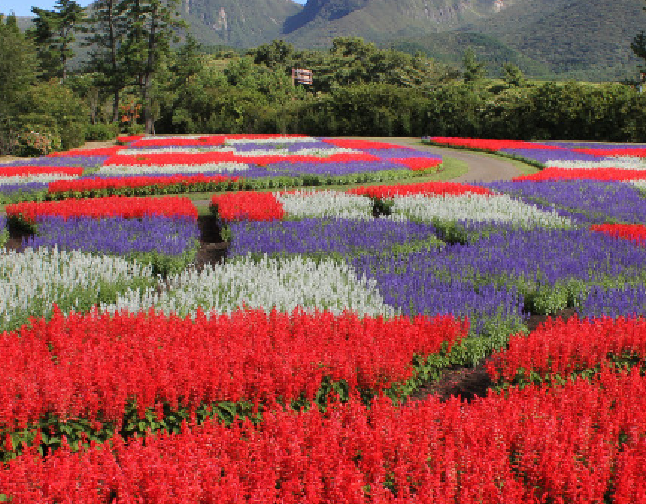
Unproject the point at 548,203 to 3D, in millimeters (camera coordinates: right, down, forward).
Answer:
(5319, -1153, 16413)

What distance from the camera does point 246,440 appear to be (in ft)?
14.4

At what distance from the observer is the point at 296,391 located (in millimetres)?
5379

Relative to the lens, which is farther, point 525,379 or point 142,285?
point 142,285

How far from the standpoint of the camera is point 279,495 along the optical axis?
3.77m

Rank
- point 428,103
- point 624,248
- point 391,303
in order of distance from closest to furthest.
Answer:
point 391,303 → point 624,248 → point 428,103

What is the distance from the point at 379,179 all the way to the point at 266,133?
33.8 m

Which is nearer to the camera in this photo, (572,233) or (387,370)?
(387,370)

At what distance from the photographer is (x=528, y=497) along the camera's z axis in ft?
12.8

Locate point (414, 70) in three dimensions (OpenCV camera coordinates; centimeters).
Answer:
(990, -1972, 7533)

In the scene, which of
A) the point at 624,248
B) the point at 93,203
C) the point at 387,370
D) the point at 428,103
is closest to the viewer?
the point at 387,370

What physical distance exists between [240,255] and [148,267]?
177cm

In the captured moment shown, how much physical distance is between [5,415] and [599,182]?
18.4 m

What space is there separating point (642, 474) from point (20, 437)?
3.81m

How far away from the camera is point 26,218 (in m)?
13.7

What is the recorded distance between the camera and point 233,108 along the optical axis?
186 ft

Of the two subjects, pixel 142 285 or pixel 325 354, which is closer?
pixel 325 354

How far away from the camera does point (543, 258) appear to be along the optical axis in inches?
394

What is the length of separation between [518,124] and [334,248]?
38202mm

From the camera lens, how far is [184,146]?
3614 cm

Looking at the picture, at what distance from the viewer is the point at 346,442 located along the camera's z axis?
14.0 feet

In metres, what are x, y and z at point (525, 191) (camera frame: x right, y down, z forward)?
(5.27, -1.58, 18.07)

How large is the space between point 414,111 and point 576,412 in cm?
5123
